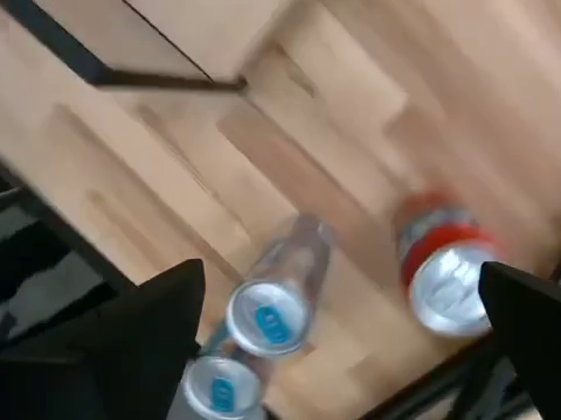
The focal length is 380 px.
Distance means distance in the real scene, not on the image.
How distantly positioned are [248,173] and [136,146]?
108mm

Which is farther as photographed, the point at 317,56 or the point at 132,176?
the point at 132,176

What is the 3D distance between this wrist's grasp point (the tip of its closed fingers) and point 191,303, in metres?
0.045

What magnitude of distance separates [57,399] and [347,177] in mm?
285

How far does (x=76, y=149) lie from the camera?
0.374 meters

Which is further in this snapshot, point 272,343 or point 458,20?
point 458,20

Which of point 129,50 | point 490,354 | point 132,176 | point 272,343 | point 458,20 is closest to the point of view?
point 129,50

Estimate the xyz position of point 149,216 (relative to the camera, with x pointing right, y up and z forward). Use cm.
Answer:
(-12.5, -0.6, 37.7)

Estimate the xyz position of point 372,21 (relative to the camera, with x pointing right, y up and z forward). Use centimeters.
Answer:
(7.1, 14.5, 28.4)

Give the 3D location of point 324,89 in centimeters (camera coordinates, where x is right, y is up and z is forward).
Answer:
(3.6, 9.8, 30.6)

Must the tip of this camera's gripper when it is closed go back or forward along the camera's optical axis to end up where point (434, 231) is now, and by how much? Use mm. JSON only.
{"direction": "forward", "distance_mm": 108}

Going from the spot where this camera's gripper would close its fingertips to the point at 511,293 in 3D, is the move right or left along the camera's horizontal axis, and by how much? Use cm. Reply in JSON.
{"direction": "right", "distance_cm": 3.5}

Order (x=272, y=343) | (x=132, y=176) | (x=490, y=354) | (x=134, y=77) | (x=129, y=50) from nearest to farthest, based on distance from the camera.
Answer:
(x=134, y=77), (x=129, y=50), (x=272, y=343), (x=490, y=354), (x=132, y=176)

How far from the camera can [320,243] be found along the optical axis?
0.308 meters

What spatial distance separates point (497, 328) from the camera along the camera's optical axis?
0.093 metres

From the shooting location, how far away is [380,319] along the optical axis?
0.351 meters

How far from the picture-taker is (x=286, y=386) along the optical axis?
396mm

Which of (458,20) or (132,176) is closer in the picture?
(458,20)

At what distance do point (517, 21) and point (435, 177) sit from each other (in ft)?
0.420

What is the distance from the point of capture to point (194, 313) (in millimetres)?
100

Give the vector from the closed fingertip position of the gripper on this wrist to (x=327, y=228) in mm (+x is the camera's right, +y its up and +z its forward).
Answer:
(22, 2, 230)

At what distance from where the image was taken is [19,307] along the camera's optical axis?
43.7 cm

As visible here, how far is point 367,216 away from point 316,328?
12.5cm

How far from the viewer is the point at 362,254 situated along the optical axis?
13.27 inches

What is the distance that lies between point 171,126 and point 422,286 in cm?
25.3

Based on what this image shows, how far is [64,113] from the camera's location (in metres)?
0.366

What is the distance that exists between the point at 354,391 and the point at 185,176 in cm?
27.1
